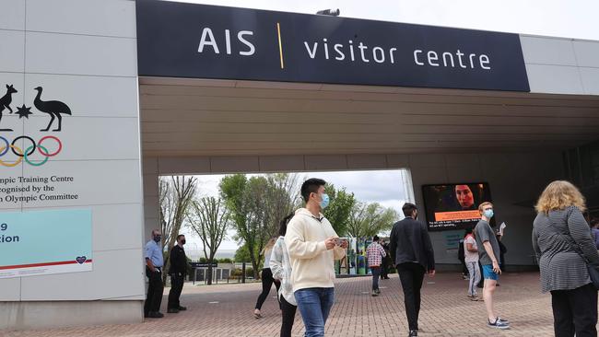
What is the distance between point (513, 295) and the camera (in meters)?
10.3

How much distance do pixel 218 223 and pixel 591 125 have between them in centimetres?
2734

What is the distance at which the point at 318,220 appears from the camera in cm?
375

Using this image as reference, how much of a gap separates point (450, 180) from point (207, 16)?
13.1 meters

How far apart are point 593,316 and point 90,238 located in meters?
6.88

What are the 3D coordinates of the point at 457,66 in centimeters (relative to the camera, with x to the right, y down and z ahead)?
(359, -232, 1084)

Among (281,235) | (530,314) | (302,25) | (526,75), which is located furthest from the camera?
(526,75)

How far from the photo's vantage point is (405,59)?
410 inches

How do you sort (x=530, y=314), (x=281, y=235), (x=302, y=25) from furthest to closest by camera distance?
(x=302, y=25), (x=530, y=314), (x=281, y=235)

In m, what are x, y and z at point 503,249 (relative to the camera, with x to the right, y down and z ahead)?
(6.39, 2.52, 14.91)

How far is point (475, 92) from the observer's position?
1120 cm

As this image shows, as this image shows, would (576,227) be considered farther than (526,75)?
No

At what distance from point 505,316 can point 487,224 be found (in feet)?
6.31

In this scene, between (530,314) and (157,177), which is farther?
(157,177)

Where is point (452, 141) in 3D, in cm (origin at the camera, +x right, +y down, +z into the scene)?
(552, -98, 1725)

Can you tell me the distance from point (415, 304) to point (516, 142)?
46.9 feet

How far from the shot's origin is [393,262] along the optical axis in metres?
6.12

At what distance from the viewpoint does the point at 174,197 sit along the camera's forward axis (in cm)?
2623

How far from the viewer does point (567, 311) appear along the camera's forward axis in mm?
3906

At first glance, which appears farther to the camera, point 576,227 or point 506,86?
point 506,86

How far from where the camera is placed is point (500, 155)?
19938 mm

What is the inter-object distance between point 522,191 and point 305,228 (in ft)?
61.8

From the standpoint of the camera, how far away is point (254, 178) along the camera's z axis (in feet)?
115
